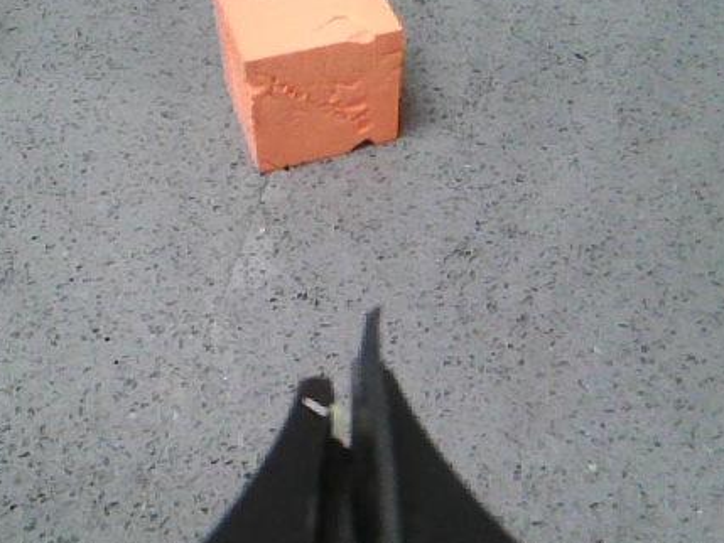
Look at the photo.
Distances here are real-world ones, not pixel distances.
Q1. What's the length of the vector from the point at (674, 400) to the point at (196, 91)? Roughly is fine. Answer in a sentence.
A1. distance from the point at (674, 400) to the point at (196, 91) is roughly 24 centimeters

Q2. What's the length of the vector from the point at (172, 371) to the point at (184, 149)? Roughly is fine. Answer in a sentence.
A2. distance from the point at (172, 371) to the point at (184, 149) is roughly 11 centimeters

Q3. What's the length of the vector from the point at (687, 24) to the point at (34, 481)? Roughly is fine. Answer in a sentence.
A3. distance from the point at (687, 24) to the point at (34, 481) is roughly 35 centimeters

